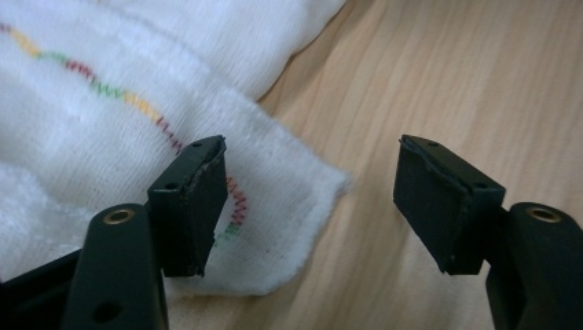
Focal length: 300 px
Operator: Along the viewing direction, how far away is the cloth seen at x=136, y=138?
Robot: 3.6 in, roughly.
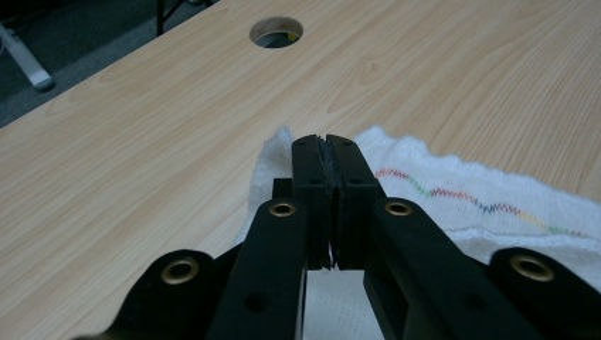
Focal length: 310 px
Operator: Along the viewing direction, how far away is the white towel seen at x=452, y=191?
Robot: 7.4 in, roughly.
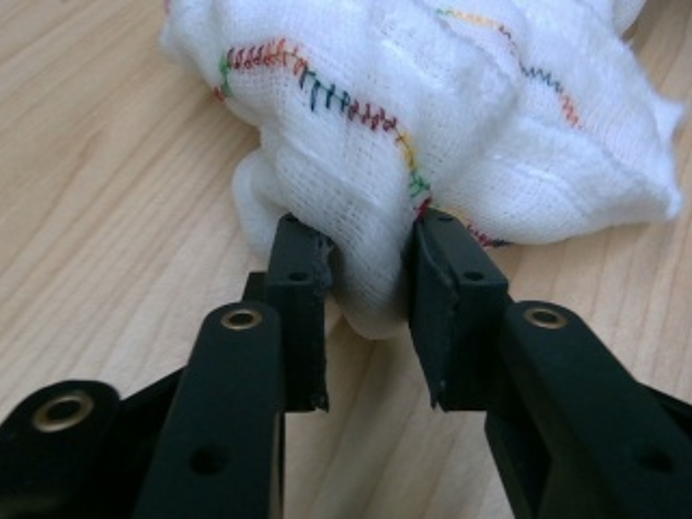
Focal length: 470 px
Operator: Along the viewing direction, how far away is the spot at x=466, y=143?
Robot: 3.8 in, roughly.
